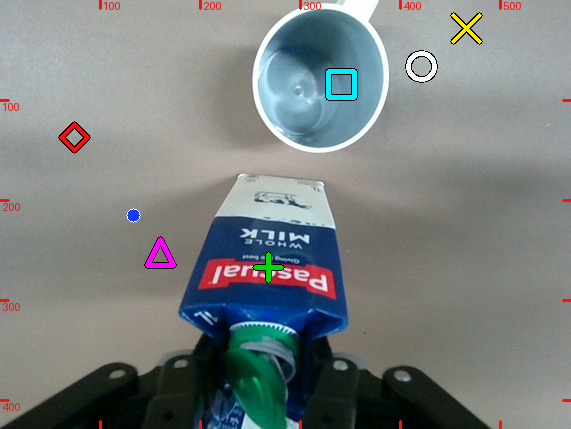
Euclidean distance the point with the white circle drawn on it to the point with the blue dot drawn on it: 284 mm.
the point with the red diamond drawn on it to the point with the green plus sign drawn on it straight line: 234 mm.
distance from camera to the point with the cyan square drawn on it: 276 mm.
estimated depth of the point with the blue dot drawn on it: 306 mm.
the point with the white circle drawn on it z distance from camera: 298 mm.
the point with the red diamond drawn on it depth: 283 mm.
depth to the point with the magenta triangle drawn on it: 318 mm.
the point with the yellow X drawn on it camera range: 294 mm.
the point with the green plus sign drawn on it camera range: 147 mm.
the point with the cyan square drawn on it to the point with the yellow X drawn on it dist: 124 mm.
